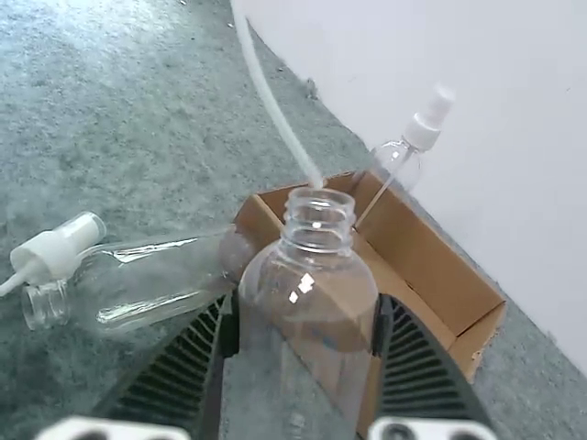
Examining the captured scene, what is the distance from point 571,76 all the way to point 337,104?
0.26m

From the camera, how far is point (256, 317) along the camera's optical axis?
4.74 inches

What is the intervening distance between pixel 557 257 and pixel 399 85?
238mm

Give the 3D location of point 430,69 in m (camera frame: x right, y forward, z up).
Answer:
(0.135, 0.434, 0.158)

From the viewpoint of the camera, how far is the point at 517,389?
328 millimetres

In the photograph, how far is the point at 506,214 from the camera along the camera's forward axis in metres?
0.41

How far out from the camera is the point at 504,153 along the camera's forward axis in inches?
15.85

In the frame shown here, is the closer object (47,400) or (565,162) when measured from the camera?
(47,400)

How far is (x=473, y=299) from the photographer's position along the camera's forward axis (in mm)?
328

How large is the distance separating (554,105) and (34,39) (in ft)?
1.43

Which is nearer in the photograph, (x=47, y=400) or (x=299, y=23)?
(x=47, y=400)

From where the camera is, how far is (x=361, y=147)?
1.650 feet

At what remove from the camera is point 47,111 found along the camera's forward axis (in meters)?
0.28

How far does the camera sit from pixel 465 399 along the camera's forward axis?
0.274ft

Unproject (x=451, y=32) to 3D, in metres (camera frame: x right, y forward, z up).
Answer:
(0.149, 0.414, 0.187)

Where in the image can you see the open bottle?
[306,276]

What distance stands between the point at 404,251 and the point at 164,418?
0.982 feet

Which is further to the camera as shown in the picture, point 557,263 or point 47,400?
point 557,263
